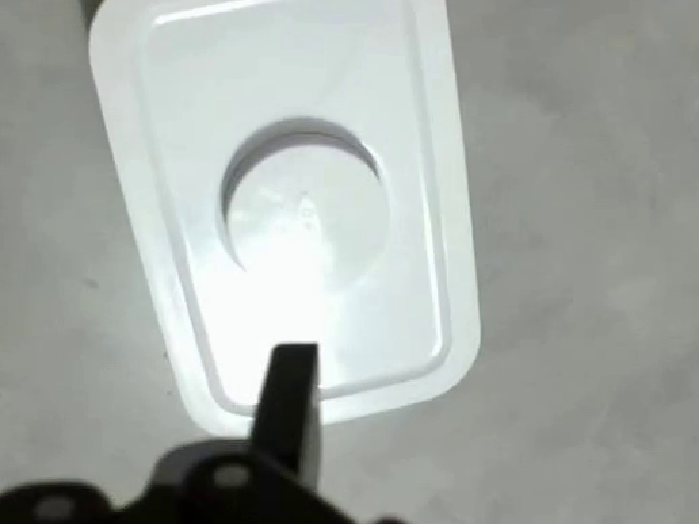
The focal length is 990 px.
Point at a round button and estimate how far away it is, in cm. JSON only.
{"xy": [305, 197], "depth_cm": 29.6}
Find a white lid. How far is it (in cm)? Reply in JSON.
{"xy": [268, 50], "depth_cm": 28.5}
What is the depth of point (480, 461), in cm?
40.5
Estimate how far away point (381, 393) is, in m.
0.347
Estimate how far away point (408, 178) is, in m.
0.309
